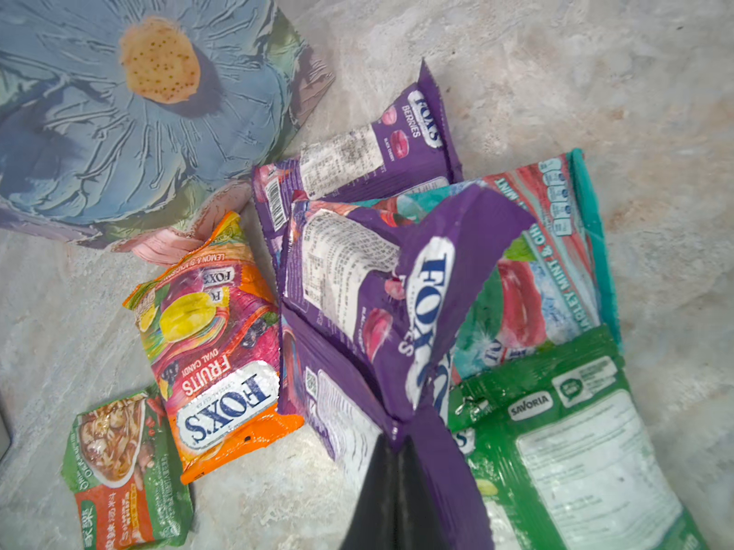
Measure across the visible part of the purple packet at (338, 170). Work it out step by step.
Actual size ≈ 15.1 cm
Endpoints: (257, 210), (446, 118)
Size in the image = √((446 − 257)² + (210 − 118)²) = 210 px
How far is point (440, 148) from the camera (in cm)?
20.2
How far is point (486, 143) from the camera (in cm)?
21.4
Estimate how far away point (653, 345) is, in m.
0.172
